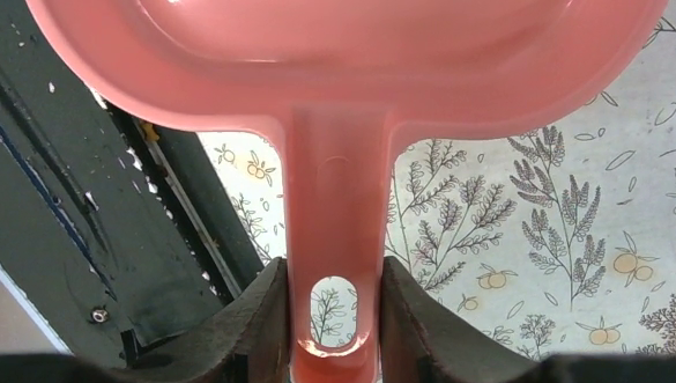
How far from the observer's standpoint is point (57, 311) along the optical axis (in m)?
0.30

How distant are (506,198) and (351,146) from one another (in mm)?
137

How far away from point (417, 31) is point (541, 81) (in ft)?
0.11

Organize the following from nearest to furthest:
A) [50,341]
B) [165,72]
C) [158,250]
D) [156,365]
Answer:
[156,365] → [165,72] → [158,250] → [50,341]

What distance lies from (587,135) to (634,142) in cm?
2.0

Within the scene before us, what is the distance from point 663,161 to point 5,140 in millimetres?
308

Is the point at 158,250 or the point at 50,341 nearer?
the point at 158,250

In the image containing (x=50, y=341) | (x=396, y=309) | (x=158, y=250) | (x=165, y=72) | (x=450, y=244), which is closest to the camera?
(x=396, y=309)

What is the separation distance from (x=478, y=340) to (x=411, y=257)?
16.9 centimetres

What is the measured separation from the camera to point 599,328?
0.26 m

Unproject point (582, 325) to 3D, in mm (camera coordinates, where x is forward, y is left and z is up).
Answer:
(258, -128, -70)

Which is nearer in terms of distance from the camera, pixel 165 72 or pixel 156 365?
pixel 156 365

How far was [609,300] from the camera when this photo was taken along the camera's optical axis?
24.9cm

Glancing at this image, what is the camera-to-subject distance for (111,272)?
0.28 meters

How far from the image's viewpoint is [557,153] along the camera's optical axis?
217 mm

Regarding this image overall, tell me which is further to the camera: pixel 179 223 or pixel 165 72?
pixel 179 223

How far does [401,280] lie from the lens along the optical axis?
0.12 m

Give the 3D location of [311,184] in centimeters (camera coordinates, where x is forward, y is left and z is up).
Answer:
(12.0, 0.6, 0.2)

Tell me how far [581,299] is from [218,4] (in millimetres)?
221

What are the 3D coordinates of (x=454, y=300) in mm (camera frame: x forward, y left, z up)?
(262, -61, -57)

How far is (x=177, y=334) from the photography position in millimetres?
297

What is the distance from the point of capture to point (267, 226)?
255 mm

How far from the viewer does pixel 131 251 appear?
273 mm
